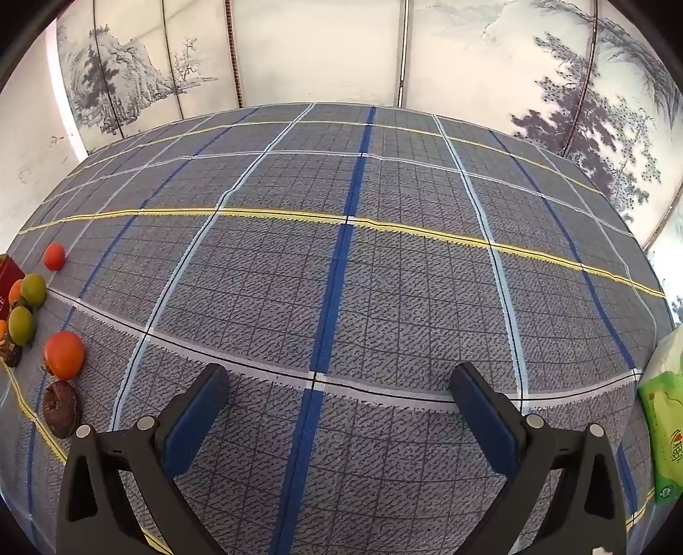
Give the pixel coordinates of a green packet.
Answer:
(663, 423)

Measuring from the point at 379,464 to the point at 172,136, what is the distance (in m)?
0.534

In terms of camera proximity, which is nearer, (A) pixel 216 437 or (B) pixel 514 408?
(B) pixel 514 408

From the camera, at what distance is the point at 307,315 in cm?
13.1

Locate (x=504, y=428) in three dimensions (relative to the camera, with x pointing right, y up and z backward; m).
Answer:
(0.049, -0.042, -0.060)

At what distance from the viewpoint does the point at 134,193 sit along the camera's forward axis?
0.736ft

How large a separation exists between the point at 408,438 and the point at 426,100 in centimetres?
76.7

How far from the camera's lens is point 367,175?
21.2 cm

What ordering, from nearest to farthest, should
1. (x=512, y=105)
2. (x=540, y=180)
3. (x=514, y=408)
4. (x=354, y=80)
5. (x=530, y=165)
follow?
1. (x=514, y=408)
2. (x=540, y=180)
3. (x=530, y=165)
4. (x=512, y=105)
5. (x=354, y=80)

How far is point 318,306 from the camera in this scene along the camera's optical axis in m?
0.135

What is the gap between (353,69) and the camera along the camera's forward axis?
1.745 feet

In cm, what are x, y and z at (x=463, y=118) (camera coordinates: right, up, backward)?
(33.4, 46.6, -54.4)

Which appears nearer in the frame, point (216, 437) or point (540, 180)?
point (216, 437)

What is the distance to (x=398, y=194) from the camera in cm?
19.5

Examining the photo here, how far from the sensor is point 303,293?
0.457 feet

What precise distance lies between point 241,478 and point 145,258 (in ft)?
0.546

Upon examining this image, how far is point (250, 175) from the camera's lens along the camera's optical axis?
218 millimetres

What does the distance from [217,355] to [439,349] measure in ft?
0.359
